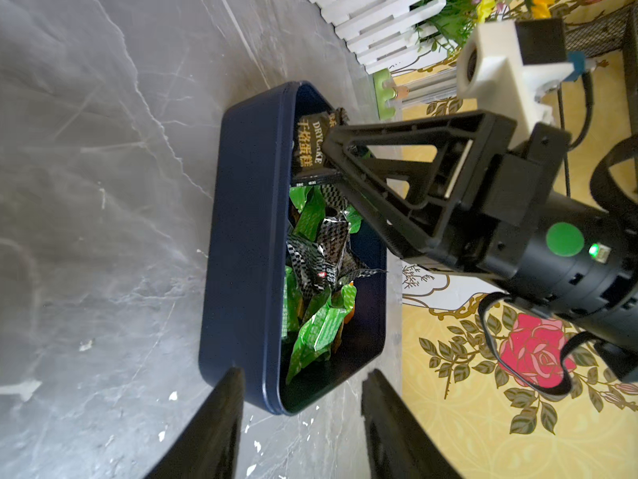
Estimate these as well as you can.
distance from camera to the surface at (195, 106): 6.3 in.
direct distance the surface at (134, 263)–the surface at (127, 147): 2.2 in.
sensor-to-surface at (134, 263) distance: 5.1 in.
the surface at (229, 106) camera depth: 7.3 in.
the surface at (132, 307) distance to camera: 5.0 in.
camera range to the surface at (595, 230): 5.4 in.
depth reading for the surface at (127, 147): 5.0 in.
